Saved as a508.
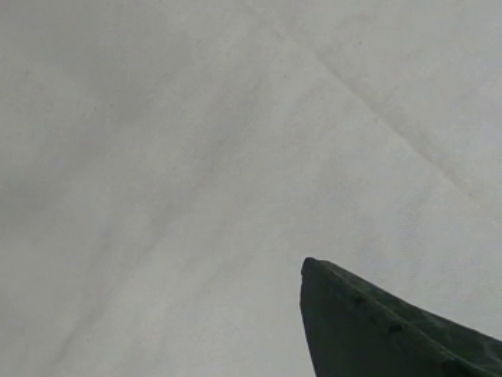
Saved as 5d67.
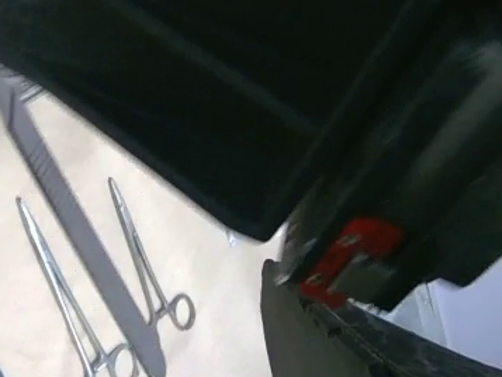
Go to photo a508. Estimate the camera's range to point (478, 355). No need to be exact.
92 millimetres
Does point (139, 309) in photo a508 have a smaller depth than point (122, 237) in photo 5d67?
Yep
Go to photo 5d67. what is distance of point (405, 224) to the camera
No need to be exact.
89 millimetres
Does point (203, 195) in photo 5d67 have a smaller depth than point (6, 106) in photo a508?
Yep
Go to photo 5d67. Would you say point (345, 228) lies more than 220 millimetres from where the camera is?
Nope
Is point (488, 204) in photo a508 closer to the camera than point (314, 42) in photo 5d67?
Nope
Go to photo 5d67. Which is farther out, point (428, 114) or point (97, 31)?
Point (97, 31)
